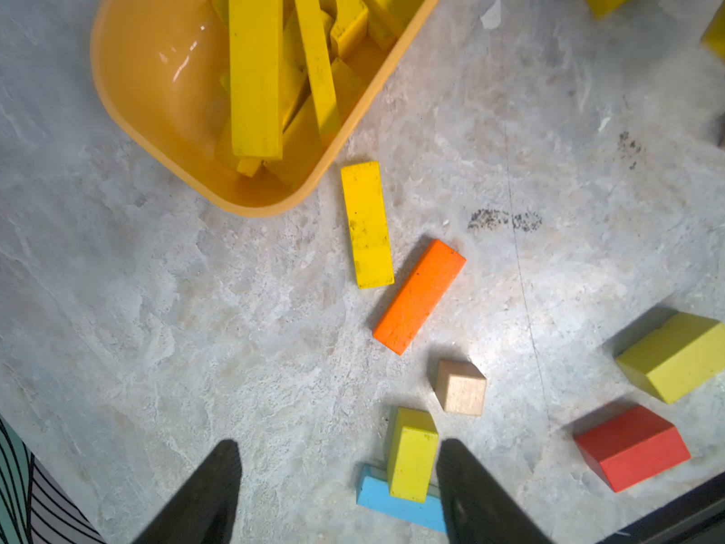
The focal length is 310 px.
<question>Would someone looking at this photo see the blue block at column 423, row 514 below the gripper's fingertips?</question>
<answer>Yes.</answer>
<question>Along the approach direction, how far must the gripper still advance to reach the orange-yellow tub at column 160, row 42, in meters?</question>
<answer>Close to 0.204 m.</answer>
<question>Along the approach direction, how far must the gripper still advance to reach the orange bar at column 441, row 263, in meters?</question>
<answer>Close to 0.152 m.</answer>
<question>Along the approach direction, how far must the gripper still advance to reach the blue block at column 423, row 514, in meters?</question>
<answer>Close to 0.084 m.</answer>
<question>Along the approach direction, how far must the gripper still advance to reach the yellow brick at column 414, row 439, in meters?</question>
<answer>Close to 0.097 m.</answer>
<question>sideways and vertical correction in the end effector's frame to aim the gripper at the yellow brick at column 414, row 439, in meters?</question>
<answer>The sideways and vertical offset from the gripper's axis to the yellow brick at column 414, row 439 is 0.059 m to the right and 0.126 m down.</answer>
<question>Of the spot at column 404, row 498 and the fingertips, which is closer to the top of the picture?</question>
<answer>The fingertips are nearer the top of the picture than the spot at column 404, row 498.</answer>
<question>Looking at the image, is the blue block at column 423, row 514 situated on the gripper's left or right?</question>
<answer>I'd say right.</answer>
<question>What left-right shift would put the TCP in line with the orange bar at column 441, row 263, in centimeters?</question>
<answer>8.0 cm to the right.</answer>
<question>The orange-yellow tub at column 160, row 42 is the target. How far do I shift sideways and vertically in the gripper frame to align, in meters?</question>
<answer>Shift 0.128 m to the left and 0.129 m up.</answer>
